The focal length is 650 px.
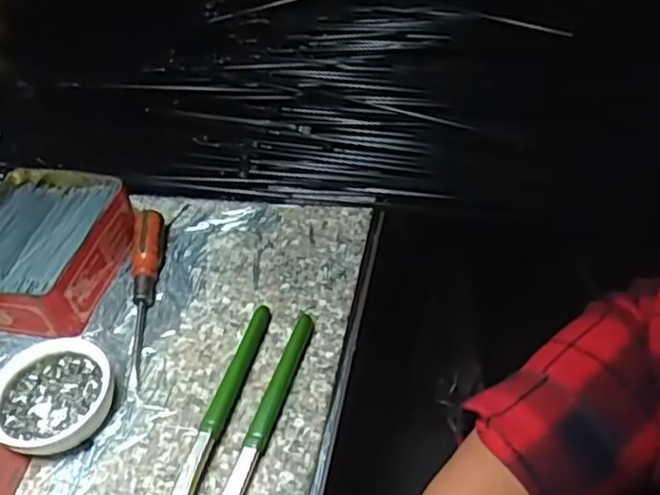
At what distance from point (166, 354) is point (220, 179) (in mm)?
163

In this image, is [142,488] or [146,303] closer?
[142,488]

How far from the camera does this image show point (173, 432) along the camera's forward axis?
398 millimetres

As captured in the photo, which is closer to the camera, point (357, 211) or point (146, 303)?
point (146, 303)

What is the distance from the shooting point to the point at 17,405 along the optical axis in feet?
1.335

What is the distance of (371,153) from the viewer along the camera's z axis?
21.62 inches

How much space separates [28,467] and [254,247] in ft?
0.690

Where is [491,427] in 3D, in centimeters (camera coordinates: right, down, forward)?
(8.2, 9.1, 32.7)

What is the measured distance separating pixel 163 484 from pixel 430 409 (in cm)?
59.8

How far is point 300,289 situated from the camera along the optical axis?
471mm

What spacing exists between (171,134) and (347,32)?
181 millimetres

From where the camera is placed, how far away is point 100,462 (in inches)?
15.28

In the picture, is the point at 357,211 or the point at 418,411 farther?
the point at 418,411

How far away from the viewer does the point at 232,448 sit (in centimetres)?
38.8

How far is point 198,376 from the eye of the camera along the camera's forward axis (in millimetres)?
425

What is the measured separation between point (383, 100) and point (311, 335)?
22.3 cm

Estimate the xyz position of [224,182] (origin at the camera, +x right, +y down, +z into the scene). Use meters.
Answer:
(-0.087, -0.053, 0.537)

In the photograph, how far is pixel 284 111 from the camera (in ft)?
1.855

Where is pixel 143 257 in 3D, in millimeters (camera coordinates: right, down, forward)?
(-135, 7, 476)

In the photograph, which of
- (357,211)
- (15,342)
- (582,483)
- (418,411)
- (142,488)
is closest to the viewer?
(582,483)

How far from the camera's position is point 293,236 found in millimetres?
509

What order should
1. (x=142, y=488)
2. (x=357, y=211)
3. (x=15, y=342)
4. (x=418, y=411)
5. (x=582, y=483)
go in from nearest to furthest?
(x=582, y=483)
(x=142, y=488)
(x=15, y=342)
(x=357, y=211)
(x=418, y=411)

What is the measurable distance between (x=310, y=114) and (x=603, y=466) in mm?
363
